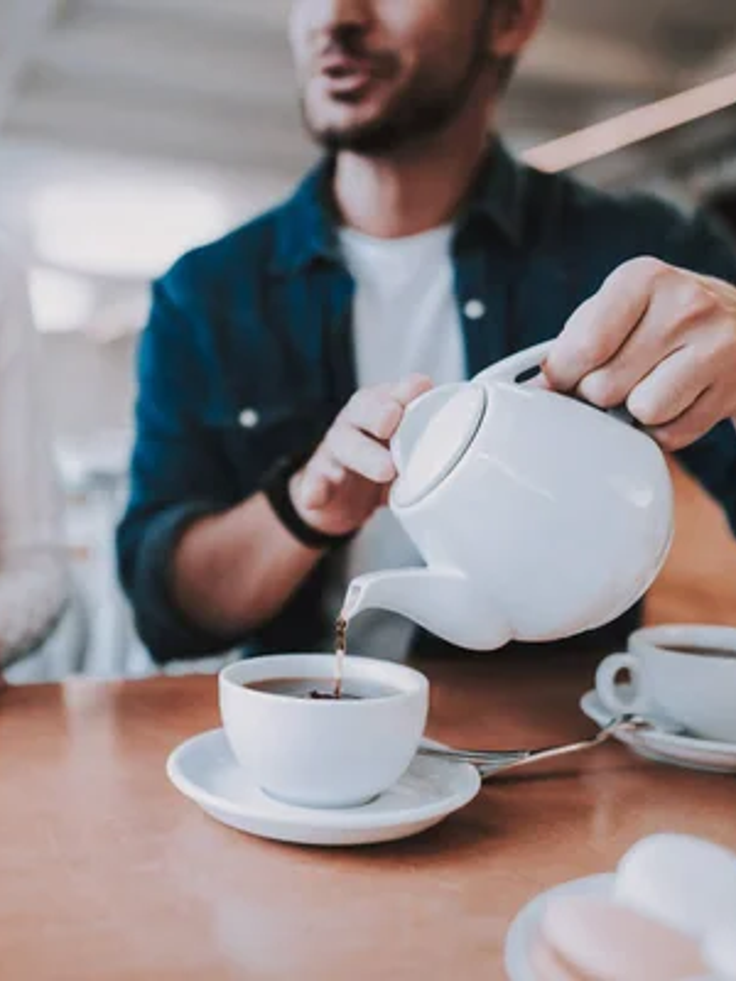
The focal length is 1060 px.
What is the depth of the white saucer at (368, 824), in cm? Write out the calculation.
Edge pixels: (166, 760), (474, 799)
True size ≈ 18.3 cm
Apparent size = √((474 - 166)² + (799 - 760)²) = 310 px
Distance = focal length · true size / apparent size = 1060 · 18.3 / 310 = 62.6 cm
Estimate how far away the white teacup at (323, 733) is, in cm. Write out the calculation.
Edge pixels: (222, 728), (425, 728)
True size ≈ 11.7 cm
Apparent size = 425 - 222 = 203 px
Distance = focal length · true size / apparent size = 1060 · 11.7 / 203 = 61.1 cm
